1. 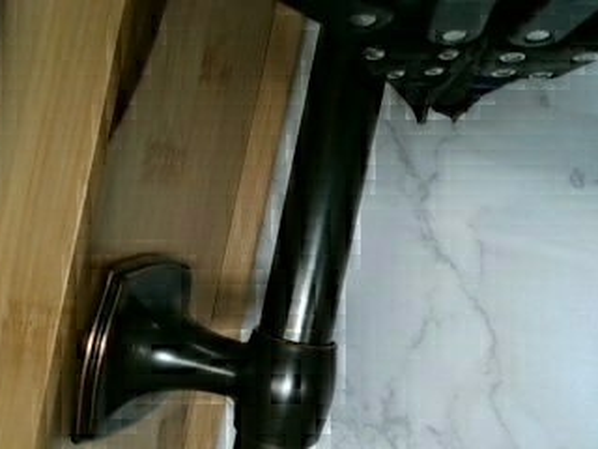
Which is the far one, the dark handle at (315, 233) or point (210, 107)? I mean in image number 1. point (210, 107)
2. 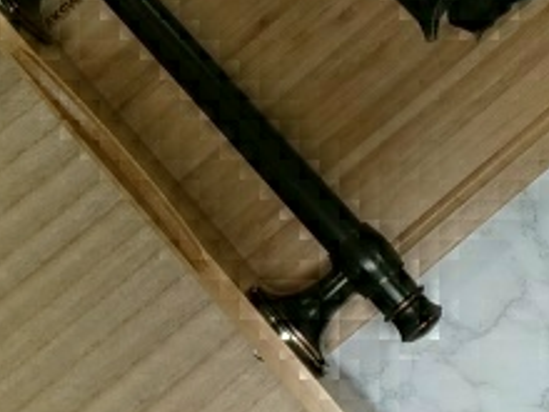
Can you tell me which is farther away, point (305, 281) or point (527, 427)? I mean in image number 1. point (527, 427)
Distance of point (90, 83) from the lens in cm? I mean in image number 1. 12.3
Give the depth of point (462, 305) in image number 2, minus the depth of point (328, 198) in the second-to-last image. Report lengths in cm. 30.0
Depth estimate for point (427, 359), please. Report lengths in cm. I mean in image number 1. 21.6
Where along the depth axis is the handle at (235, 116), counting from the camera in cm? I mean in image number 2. 38.4
